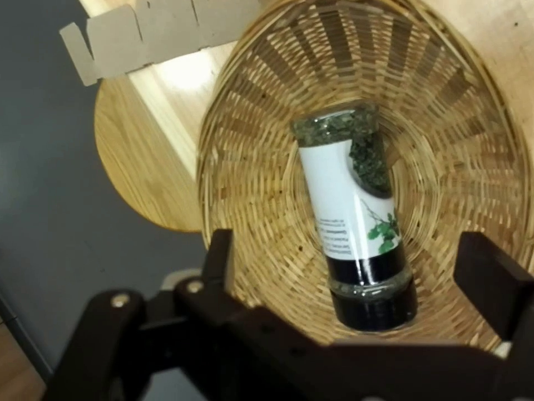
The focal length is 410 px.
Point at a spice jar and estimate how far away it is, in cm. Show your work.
Pixel: (372, 290)
Edge pixels: (331, 108), (384, 329)
Size in pixels = √((384 − 331)² + (329 − 108)²) = 227 px
Real size ≈ 12.7 cm
Depth = focal length × real size / size in pixels = 410 × 12.7 / 227 = 22.9 cm
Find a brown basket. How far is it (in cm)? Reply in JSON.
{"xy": [326, 53], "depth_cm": 22.3}
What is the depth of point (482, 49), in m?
0.223
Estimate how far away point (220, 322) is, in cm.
9.2
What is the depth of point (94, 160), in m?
1.569
